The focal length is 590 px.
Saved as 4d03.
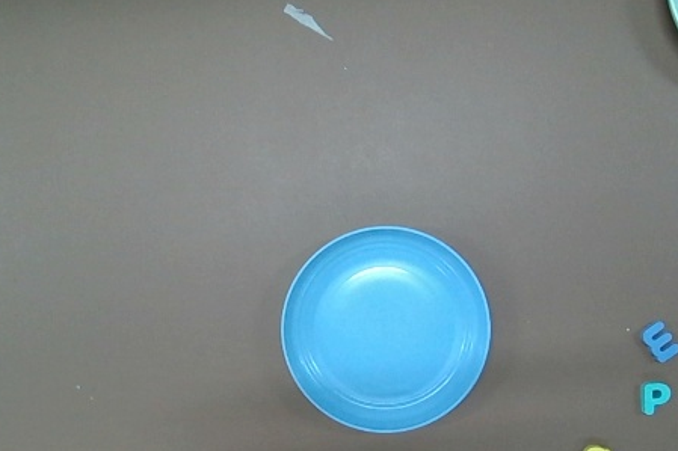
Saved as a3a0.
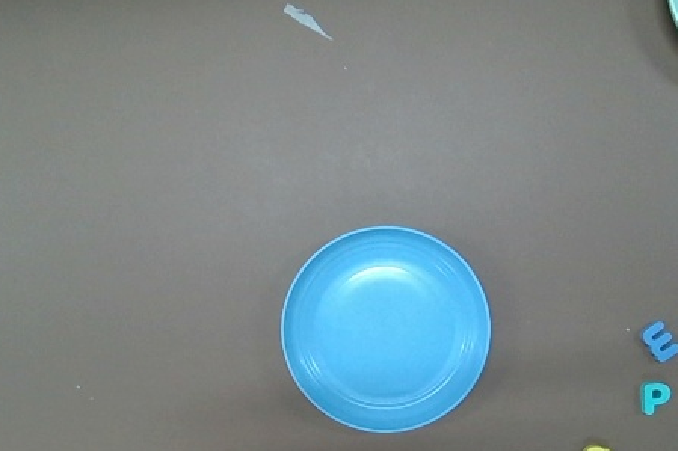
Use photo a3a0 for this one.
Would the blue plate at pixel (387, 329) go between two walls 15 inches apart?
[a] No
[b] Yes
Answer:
b
